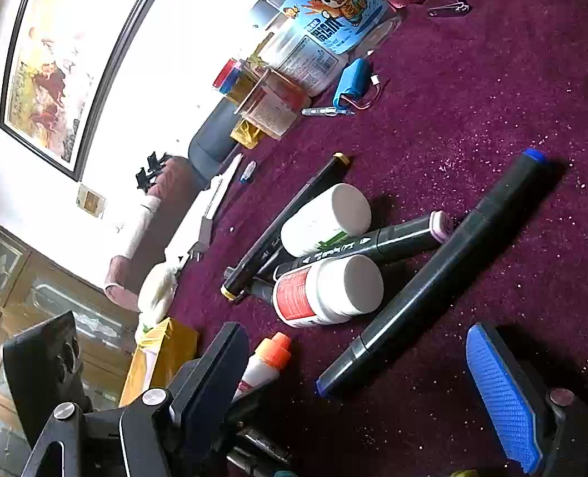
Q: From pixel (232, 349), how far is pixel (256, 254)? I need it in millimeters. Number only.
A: 164
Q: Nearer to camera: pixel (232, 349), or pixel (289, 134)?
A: pixel (232, 349)
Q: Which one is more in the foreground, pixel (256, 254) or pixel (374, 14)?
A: pixel (256, 254)
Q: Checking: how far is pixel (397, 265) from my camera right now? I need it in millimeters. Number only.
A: 166
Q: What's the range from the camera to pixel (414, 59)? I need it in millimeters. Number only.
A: 259
